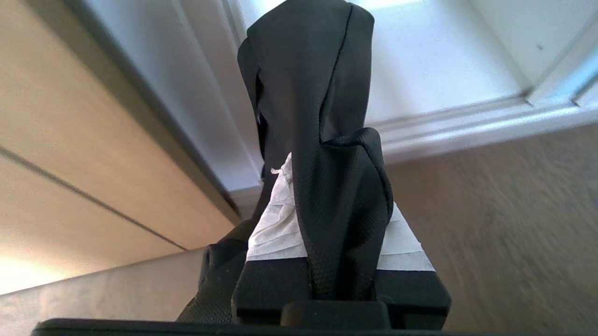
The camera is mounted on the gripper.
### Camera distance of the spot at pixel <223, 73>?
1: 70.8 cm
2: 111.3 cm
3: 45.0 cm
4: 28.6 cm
3

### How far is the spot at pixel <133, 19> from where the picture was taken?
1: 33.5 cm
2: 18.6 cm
1

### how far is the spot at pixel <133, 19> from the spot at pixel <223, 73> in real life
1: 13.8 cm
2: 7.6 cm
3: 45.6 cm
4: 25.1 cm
1

